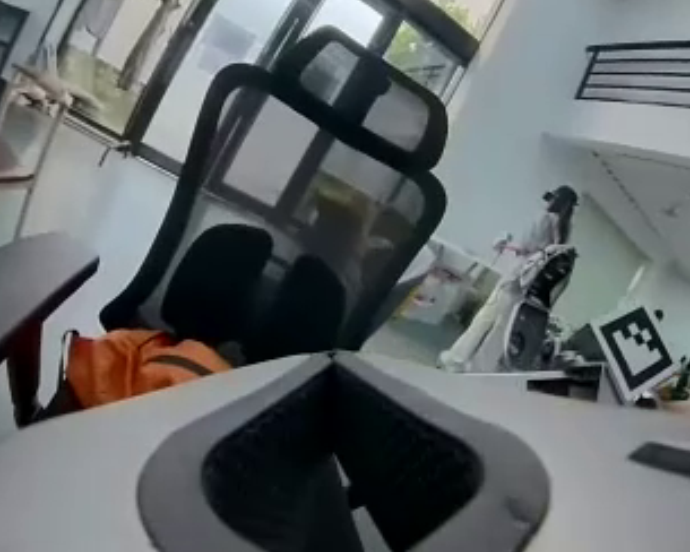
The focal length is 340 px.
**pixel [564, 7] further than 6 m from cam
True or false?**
false

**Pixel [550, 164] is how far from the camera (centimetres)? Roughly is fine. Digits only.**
356

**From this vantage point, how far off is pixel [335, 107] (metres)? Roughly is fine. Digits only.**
0.58

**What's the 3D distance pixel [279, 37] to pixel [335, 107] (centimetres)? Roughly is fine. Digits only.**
260

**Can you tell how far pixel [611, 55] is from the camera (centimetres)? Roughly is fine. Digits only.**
277

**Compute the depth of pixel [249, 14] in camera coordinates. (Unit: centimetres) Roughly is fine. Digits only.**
228

